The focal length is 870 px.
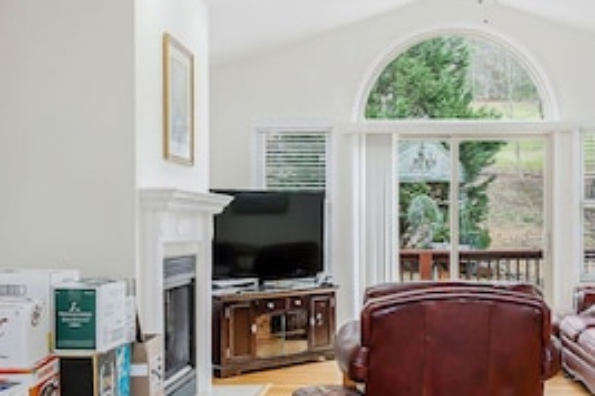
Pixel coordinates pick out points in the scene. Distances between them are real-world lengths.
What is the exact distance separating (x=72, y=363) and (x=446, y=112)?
5.36 metres

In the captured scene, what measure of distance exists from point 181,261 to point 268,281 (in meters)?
1.79

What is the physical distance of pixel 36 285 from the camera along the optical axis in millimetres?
3626

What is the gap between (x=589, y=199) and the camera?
7.96 m

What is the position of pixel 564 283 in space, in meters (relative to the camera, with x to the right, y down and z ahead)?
(2.52, 0.81, 7.92)

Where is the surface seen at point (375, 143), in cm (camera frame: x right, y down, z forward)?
(75, -51, 818)

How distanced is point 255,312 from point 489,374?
3.43 m

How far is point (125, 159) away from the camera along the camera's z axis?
4695mm

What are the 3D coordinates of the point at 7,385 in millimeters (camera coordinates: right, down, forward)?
(-1030, 680, 3210)

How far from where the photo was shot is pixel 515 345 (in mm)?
3719

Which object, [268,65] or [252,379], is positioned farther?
[268,65]

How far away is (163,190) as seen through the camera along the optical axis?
15.7 feet

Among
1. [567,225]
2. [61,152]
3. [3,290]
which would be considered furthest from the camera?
[567,225]

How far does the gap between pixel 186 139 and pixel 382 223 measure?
2890mm

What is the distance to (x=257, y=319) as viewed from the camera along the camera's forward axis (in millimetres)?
6966

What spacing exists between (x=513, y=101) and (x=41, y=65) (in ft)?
15.8

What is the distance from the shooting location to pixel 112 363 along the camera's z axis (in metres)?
3.81

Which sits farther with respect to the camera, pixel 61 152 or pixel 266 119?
pixel 266 119

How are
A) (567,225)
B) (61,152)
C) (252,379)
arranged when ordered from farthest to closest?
(567,225) → (252,379) → (61,152)

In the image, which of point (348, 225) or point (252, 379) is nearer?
point (252, 379)

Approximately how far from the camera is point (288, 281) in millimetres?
7419

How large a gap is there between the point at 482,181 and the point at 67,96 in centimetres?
454

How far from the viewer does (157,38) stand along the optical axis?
5.15 meters
